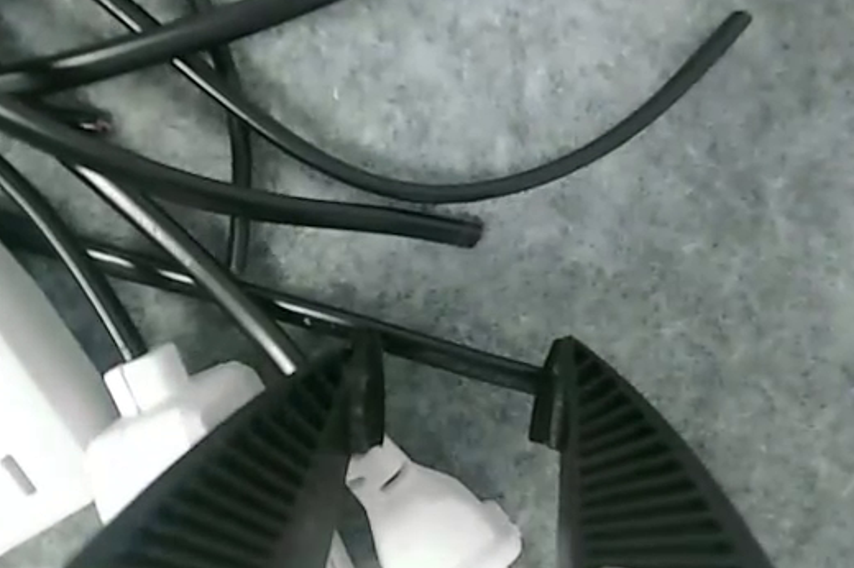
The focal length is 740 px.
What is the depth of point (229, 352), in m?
0.131
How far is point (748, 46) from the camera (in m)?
0.137
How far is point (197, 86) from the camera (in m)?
0.123
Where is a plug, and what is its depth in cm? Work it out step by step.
Position in the image: (444, 540)
Endpoints: (378, 557), (499, 509)
Apparent span = √((499 − 378)² + (557 − 509)²) = 130 px
True span ≈ 2.2 cm
Depth = focal length × true span / apparent span = 740 × 2.2 / 130 = 12.5 cm
